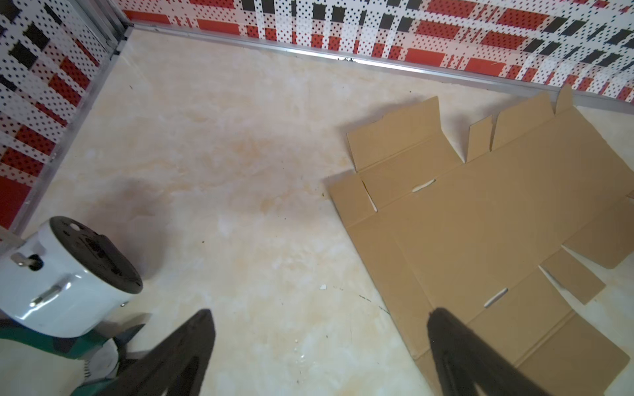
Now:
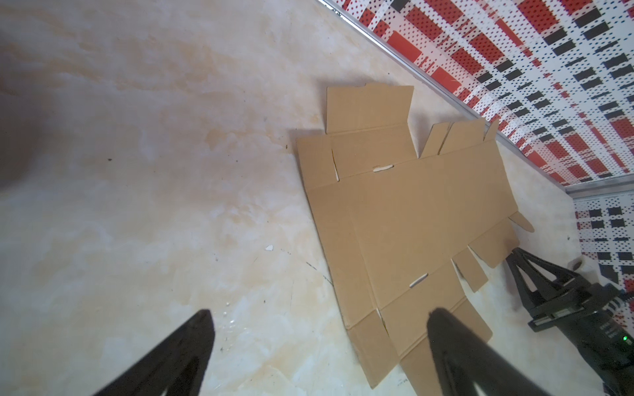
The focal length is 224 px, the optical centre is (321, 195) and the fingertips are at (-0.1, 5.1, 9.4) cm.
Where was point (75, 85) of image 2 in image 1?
[179, 198]
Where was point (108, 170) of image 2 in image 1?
[203, 250]
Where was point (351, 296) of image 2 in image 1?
[412, 324]
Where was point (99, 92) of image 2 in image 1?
[192, 197]
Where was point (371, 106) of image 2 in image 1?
[396, 132]
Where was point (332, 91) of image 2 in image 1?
[351, 134]
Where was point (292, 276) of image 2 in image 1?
[348, 310]
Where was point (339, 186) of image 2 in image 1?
[379, 216]
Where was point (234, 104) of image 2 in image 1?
[276, 174]
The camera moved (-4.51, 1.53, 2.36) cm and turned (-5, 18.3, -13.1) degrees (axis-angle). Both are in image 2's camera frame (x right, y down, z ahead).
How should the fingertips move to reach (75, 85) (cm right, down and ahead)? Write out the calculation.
Match in image 1: (179, 198)
Lens distortion: small, but non-square pixels can throw off triangulation
Depth by eye ≈ 17.2 cm
Right of the camera ≈ -19.1 cm
Down from the camera ≈ -7.9 cm
From the fingertips = (right, down, depth) - fingertips = (-19.1, -7.9, 17.2) - (-0.1, 5.1, 9.4) = (-19.0, -13.0, 7.8) cm
Would closing now pinch that exact spot? no
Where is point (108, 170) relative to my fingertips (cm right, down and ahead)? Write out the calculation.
Match in image 1: (203, 250)
Lens distortion: small
Corrected for the turn = (203, 250) rotated by (5, -18.3, 13.1) degrees = (81, 197)
Parallax in x = 81 - 108 = -27 px
Pixels from centre = 81 - 321 = -240 px
Depth = (focal length · move right - pixels from centre · move ahead) / parallax = (224 · (-4.51) - (-240) · 2.36) / (-27) = (-1010.24 - (-566.4)) / (-27) = -443.84 / (-27) = 16.4 cm
Right of the camera ≈ -15.8 cm
Down from the camera ≈ -1.7 cm
From the fingertips = (right, down, depth) - fingertips = (-15.8, -1.7, 16.4) - (-0.1, 5.1, 9.4) = (-15.7, -6.8, 7.0) cm
Would closing now pinch that exact spot? no
